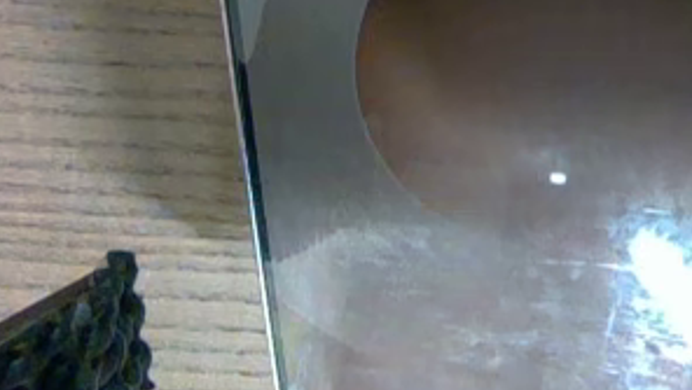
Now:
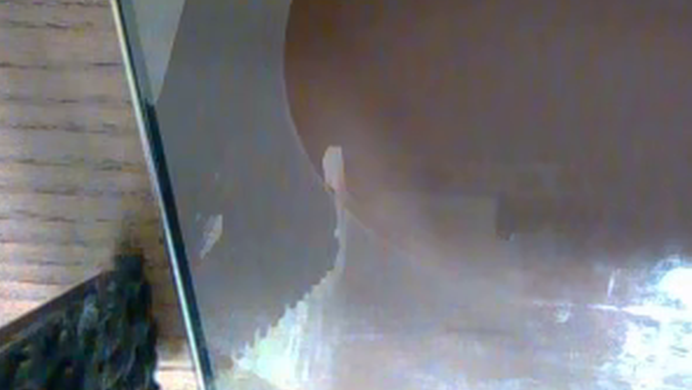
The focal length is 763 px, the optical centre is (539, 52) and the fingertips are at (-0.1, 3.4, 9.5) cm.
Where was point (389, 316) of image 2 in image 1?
[428, 273]
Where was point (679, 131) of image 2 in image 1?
[666, 117]
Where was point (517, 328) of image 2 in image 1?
[535, 284]
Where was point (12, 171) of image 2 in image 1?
[119, 154]
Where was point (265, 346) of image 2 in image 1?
[323, 301]
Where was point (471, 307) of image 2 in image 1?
[497, 265]
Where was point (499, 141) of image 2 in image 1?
[522, 125]
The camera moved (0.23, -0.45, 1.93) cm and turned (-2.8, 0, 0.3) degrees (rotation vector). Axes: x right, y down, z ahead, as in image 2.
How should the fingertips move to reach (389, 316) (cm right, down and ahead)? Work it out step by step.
Match in image 1: (428, 273)
Lens distortion: small
Corrected for the turn = (428, 273) rotated by (2.8, 0, -0.3) degrees = (430, 234)
Disparity in y = 234 − 316 = -82 px
Pixels from centre = 234 − 52 = 182 px
Depth = (focal length × move down − pixels from centre × move ahead) ÷ disparity = (763 × (-0.45) − 182 × 1.93) ÷ (-82) = (-343.35 − 351.26) ÷ (-82) = -694.61 ÷ (-82) = 8.5 cm
Right of the camera = (x − centre x) × depth ÷ focal length = (389 − 539) × 8.5 ÷ 763 = -1.7 cm
Down from the camera = (y − centre y) × depth ÷ focal length = (316 − 52) × 8.5 ÷ 763 = 2.9 cm
From the fingertips = (right, down, depth) − fingertips = (-1.7, 2.9, 8.5) − (-0.1, 3.4, 9.5) = (-1.6, -0.5, -1.0) cm
Between the fingers? yes
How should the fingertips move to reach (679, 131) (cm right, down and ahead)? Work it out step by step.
Match in image 1: (666, 117)
Lens distortion: small
Corrected for the turn = (666, 117) rotated by (2.8, 0, -0.3) degrees = (666, 79)
Disparity in y = 79 − 131 = -52 px
Pixels from centre = 79 − 52 = 27 px
Depth = (focal length × move down − pixels from centre × move ahead) ÷ disparity = (763 × (-0.45) − 27 × 1.93) ÷ (-52) = (-343.35 − 52.11) ÷ (-52) = -395.46 ÷ (-52) = 7.6 cm
Right of the camera = (x − centre x) × depth ÷ focal length = (679 − 539) × 7.6 ÷ 763 = 1.4 cm
Down from the camera = (y − centre y) × depth ÷ focal length = (131 − 52) × 7.6 ÷ 763 = 0.8 cm
From the fingertips = (right, down, depth) − fingertips = (1.4, 0.8, 7.6) − (-0.1, 3.4, 9.5) = (1.5, -2.6, -1.9) cm
Between the fingers? no
